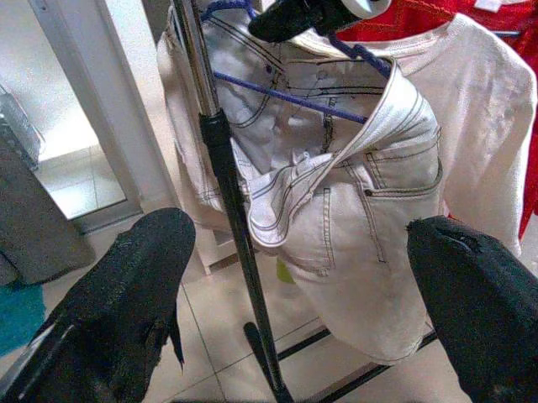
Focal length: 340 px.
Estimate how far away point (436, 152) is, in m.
0.303
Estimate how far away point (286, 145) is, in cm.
42.5
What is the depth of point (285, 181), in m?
0.394
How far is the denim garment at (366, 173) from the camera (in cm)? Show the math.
Actual size: about 21.7 cm
Edges: (246, 201), (437, 157)
Apparent size = sqrt((437 - 246)^2 + (201 - 157)^2) = 196 px
Distance = focal length * actual size / apparent size = 340 * 21.7 / 196 = 37.6 cm
